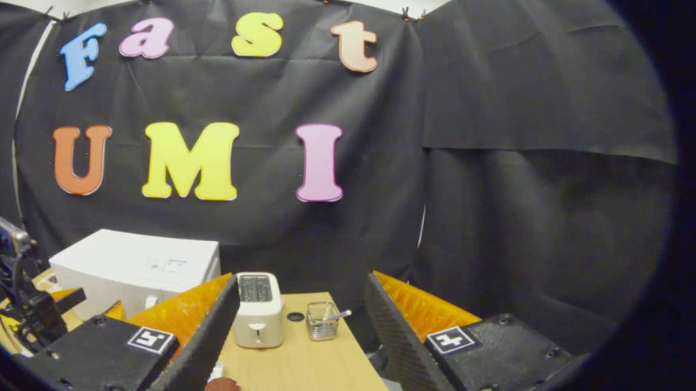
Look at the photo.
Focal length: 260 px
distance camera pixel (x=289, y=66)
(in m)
0.81 metres

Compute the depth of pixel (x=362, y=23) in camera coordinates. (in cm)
85 centimetres

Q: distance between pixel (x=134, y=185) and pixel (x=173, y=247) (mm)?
356 millimetres

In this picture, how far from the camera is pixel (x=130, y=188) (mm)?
630 millimetres

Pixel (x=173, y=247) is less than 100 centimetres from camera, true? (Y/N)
Y

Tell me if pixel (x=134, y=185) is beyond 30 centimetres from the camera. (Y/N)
Y

